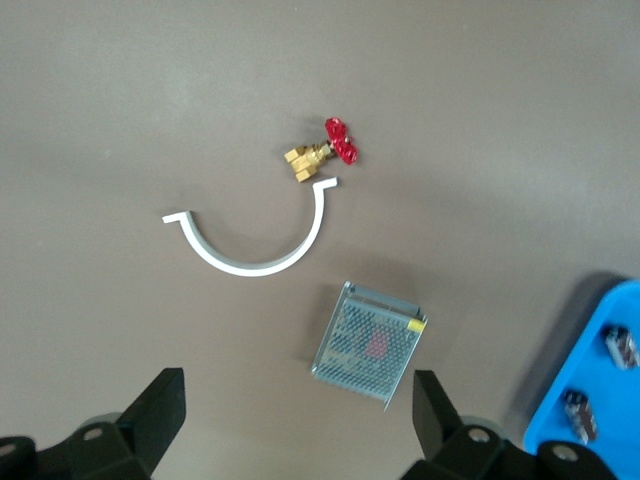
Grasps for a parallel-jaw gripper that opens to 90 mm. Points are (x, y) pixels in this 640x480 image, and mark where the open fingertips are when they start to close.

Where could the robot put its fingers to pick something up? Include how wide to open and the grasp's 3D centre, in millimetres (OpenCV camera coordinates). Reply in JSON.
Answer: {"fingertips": [[267, 253], [273, 277]], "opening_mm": 30, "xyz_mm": [-63, 25, 463]}

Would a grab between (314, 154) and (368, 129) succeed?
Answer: Yes

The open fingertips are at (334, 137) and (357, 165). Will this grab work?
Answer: No

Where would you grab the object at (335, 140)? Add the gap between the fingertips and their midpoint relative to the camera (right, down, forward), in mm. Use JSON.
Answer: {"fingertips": [[324, 150], [356, 131]], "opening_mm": 40, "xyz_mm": [18, -111, 418]}

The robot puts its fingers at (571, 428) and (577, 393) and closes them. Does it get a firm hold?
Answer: No

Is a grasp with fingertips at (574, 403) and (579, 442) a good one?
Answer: No

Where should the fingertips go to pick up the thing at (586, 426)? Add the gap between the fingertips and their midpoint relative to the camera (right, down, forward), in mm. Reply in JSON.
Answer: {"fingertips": [[554, 414], [590, 400]], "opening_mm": 49, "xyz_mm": [330, 216, 508]}

